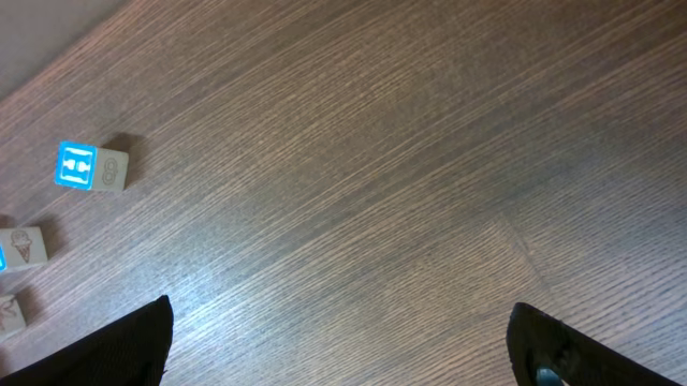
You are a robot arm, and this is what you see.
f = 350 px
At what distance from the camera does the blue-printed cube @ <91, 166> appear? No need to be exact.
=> I'd say 239 mm.
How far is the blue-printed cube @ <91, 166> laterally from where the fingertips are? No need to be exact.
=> Something like 173 mm to the left.
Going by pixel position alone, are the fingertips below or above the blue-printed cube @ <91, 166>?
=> The fingertips appear below the blue-printed cube @ <91, 166> in the picture.
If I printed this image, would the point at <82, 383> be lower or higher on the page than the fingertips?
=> In the image, the point at <82, 383> appears lower than the fingertips.
